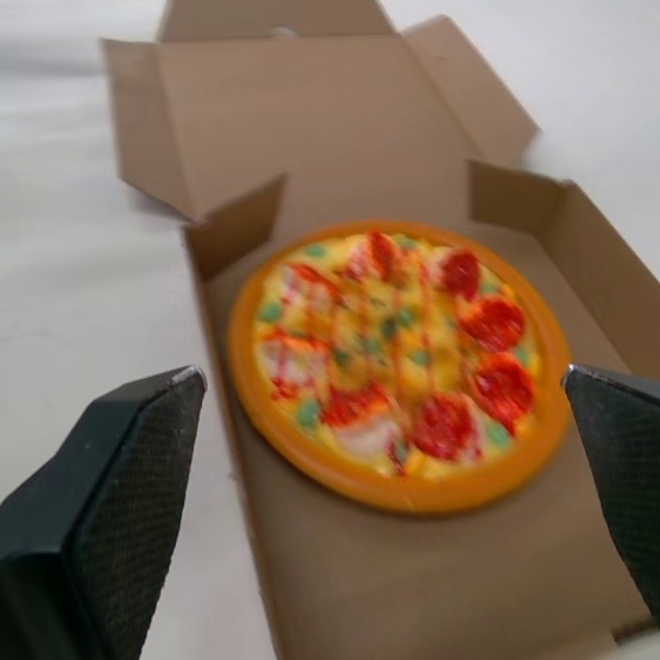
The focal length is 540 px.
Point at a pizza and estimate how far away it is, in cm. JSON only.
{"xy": [395, 351], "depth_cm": 26.6}
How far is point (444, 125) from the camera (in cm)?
41.0
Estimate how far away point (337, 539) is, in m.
0.226
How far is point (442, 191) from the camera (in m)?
0.363
